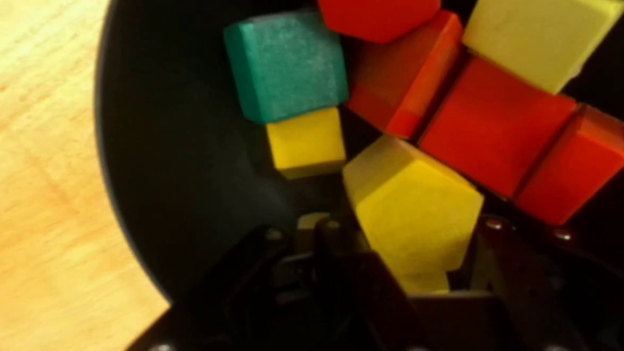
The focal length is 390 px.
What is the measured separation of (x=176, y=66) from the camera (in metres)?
0.13

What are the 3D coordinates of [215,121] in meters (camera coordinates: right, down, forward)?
(-0.037, -0.021, 0.150)

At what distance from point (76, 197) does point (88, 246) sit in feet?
0.09

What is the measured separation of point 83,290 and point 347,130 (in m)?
0.16

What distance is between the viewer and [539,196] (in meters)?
0.12

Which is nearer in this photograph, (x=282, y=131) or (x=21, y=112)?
(x=282, y=131)

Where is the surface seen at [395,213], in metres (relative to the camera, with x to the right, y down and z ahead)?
(0.026, 0.012, 0.122)

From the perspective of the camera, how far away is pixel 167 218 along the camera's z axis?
0.13 meters

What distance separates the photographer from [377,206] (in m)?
0.12

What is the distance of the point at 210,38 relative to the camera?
0.446 feet

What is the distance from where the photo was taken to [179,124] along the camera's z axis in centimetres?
13.8

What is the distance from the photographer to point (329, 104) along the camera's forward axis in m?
0.13

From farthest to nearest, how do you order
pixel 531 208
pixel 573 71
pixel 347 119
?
pixel 347 119, pixel 531 208, pixel 573 71

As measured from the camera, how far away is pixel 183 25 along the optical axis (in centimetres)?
12.6

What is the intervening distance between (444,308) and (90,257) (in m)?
0.18

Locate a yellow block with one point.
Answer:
(419, 209)

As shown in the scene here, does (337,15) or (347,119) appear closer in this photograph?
(337,15)

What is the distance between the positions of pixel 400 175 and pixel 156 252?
81 mm
